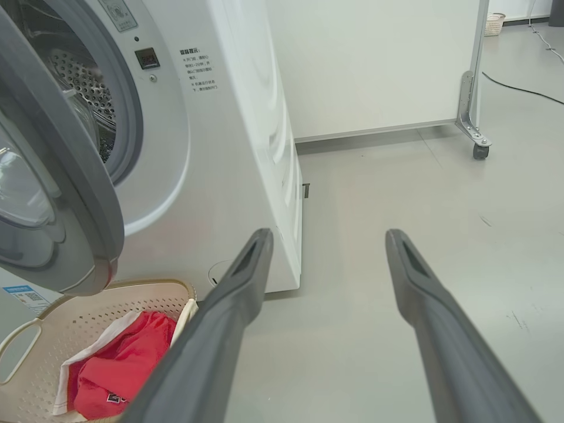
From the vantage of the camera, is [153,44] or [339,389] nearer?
[153,44]

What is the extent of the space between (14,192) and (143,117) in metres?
0.262

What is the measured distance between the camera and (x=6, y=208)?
0.476 metres

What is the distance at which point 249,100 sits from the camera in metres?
0.410

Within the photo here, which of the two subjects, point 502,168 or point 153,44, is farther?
point 502,168

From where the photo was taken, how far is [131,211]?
505 mm

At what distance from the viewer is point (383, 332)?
0.492 meters

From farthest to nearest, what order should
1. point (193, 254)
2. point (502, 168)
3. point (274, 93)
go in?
1. point (502, 168)
2. point (274, 93)
3. point (193, 254)

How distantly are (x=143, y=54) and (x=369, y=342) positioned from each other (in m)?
0.542

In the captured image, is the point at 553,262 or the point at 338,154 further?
the point at 338,154

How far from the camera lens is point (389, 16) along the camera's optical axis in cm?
82.6

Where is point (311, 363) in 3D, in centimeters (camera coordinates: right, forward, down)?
(5.1, 48.1, 26.8)

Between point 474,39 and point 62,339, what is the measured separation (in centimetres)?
128.7

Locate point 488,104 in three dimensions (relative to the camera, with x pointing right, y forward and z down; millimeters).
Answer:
(930, 1203, -491)

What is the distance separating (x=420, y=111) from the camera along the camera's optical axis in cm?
96.6

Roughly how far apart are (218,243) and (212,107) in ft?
0.757

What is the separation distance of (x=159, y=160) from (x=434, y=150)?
2.986 feet

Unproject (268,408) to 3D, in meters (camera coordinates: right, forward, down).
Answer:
(-0.023, 0.440, 0.317)

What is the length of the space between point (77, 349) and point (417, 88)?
3.731ft

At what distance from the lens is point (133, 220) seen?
1.688 feet

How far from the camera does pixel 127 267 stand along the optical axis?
0.557 metres

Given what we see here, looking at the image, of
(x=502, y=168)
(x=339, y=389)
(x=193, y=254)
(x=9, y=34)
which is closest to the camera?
(x=9, y=34)

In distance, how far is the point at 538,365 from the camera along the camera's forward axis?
0.375m
